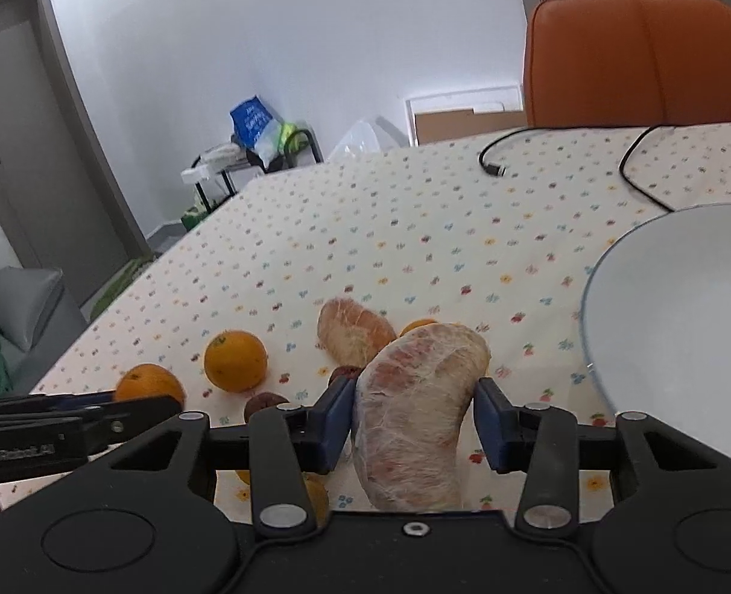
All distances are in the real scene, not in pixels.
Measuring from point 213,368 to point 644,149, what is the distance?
424 mm

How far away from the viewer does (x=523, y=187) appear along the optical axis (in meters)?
0.371

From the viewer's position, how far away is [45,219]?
2081 millimetres

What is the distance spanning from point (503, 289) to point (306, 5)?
1.774 m

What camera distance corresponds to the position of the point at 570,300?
0.794 ft

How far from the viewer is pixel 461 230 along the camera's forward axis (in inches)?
13.40

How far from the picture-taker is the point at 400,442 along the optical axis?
11.0cm

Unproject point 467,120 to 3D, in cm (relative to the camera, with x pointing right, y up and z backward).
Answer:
(36.9, 65.8, -156.2)

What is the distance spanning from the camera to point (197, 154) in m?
2.259

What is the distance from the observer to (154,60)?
1.951 metres

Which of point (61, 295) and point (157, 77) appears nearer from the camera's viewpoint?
point (61, 295)

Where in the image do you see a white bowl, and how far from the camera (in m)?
(705, 291), 0.197 m

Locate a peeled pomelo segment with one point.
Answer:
[416, 412]

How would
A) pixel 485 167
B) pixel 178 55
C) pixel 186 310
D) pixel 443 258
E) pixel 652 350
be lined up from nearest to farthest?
pixel 652 350 < pixel 443 258 < pixel 186 310 < pixel 485 167 < pixel 178 55

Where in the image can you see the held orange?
(149,385)

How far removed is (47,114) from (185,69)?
986mm

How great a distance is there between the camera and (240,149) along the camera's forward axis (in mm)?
1963

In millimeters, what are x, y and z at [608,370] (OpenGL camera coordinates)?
(95, -30, -158)

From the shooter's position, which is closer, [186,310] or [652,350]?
[652,350]

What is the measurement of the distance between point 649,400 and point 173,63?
2.426 metres
